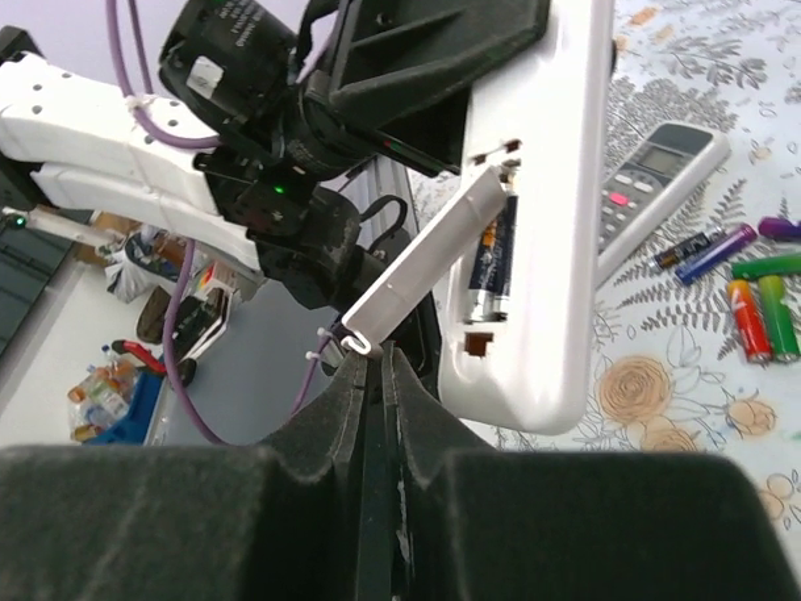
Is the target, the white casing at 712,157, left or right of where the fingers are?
Right.
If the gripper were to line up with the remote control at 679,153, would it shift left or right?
Right.
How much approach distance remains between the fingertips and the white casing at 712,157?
181 millimeters.
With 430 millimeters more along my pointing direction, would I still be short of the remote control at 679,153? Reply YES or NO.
NO.
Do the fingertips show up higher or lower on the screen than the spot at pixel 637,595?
Higher.
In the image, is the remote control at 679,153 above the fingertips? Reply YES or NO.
YES.
